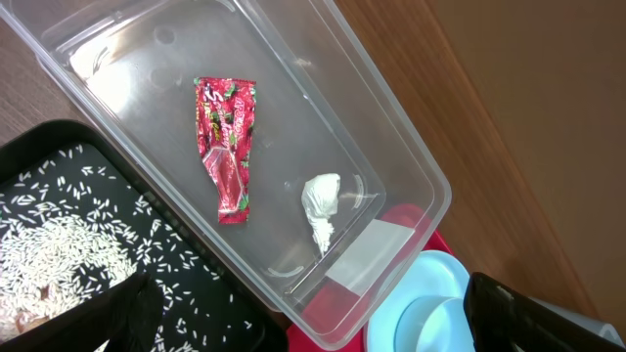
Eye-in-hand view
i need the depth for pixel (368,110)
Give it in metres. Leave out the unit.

0.306

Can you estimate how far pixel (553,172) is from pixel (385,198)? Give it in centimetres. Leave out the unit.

36.1

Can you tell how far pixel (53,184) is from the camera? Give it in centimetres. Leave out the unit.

24.7

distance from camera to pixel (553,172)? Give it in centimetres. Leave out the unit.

53.5

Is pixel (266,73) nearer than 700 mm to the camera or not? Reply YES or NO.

YES

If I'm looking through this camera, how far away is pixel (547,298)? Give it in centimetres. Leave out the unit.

54.9

